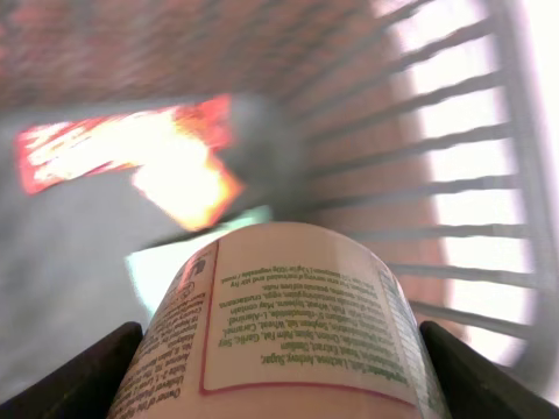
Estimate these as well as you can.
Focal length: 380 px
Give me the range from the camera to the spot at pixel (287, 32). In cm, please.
27.4 cm.

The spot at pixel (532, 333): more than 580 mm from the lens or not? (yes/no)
No.

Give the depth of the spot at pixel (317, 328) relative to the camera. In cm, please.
6.2 cm.

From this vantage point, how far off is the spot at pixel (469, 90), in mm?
264 mm.

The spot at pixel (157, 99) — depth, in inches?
13.1 in.

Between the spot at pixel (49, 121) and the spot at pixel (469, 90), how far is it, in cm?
31.8 cm.

